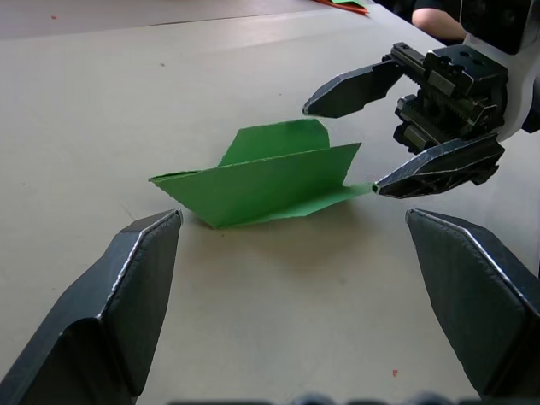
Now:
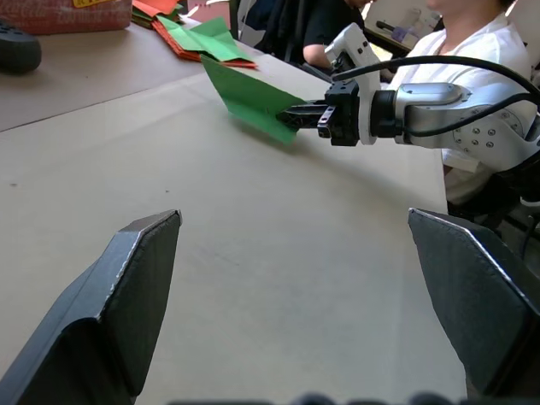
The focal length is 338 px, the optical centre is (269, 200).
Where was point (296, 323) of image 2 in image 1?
[380, 220]
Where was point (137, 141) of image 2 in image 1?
[257, 54]
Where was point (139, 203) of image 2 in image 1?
[257, 101]
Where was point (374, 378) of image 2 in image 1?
hidden
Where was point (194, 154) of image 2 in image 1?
[304, 74]
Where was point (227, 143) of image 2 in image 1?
[334, 73]
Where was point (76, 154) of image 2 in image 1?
[208, 53]
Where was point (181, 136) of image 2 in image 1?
[294, 58]
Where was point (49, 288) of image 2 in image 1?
[188, 141]
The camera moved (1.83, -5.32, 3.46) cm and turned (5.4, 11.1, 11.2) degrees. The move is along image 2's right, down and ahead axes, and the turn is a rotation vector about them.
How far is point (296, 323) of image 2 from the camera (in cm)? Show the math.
Match in image 1: (380, 220)
Lens distortion: small
With the camera's turn undone = (380, 220) rotated by (-5.4, -11.1, -11.2) degrees = (317, 236)
Shift in y = 236 - 323 = -87 px
Pixels from centre = 236 - 200 = 36 px
Depth = (focal length * move down - pixels from centre * move ahead) / shift = (338 * (-5.32) - 36 * 3.46) / (-87) = (-1798.16 - 124.56) / (-87) = -1922.72 / (-87) = 22.1 cm
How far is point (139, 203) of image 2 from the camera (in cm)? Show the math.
Match in image 1: (257, 101)
Lens distortion: small
With the camera's turn undone = (257, 101) rotated by (-5.4, -11.1, -11.2) degrees = (175, 143)
Shift in y = 143 - 203 = -60 px
Pixels from centre = 143 - 200 = -57 px
Depth = (focal length * move down - pixels from centre * move ahead) / shift = (338 * (-5.32) - (-57) * 3.46) / (-60) = (-1798.16 - (-197.22)) / (-60) = -1600.94 / (-60) = 26.7 cm
